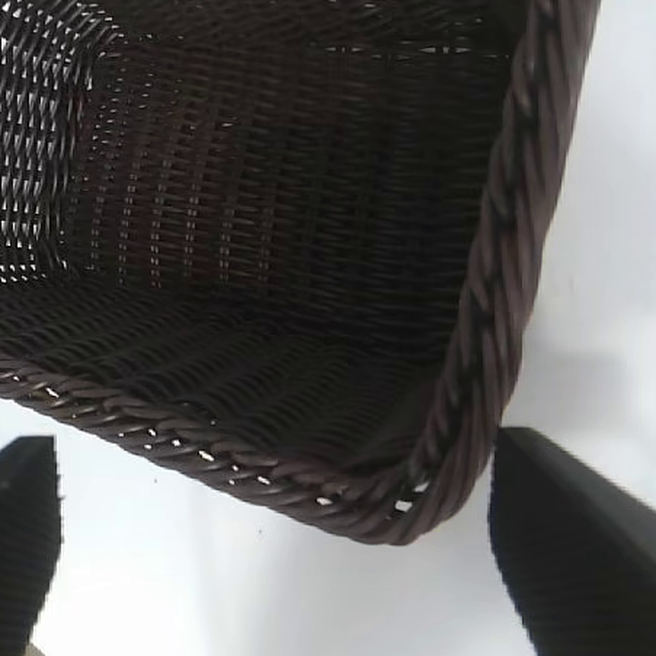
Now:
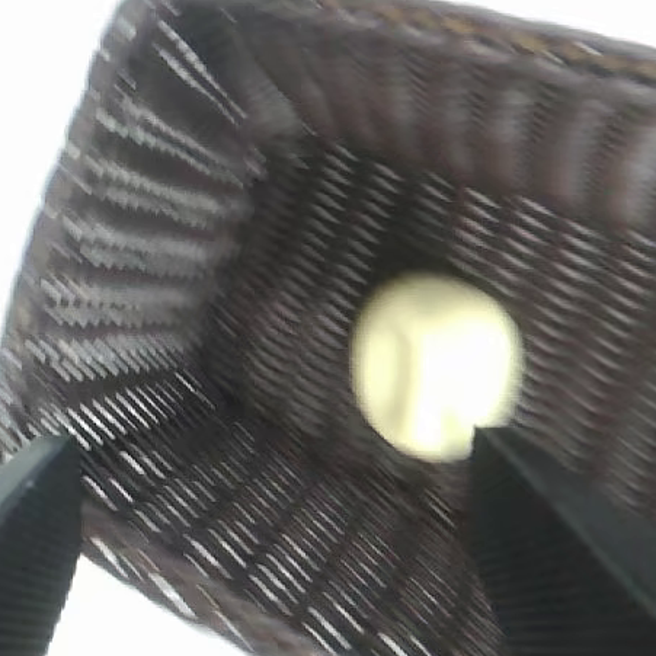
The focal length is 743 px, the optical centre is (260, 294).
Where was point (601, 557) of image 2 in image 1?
on the gripper
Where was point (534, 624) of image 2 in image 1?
on the gripper
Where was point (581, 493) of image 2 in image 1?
on the gripper
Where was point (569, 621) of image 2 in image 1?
on the gripper
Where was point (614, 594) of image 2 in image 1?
on the gripper
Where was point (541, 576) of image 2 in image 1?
on the gripper
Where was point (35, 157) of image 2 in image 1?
out of view
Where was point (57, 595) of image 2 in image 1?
on the gripper
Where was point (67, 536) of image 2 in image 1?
on the gripper
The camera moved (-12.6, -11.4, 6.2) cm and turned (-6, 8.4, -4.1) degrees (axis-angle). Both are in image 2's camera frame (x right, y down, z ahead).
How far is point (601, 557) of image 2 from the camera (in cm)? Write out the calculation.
Same point in image 1: it moves with the camera, so can't triangulate
Depth by eye ≈ 8.0 cm
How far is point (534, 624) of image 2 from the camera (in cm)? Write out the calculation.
Same point in image 1: it moves with the camera, so can't triangulate
Depth by eye ≈ 9.8 cm
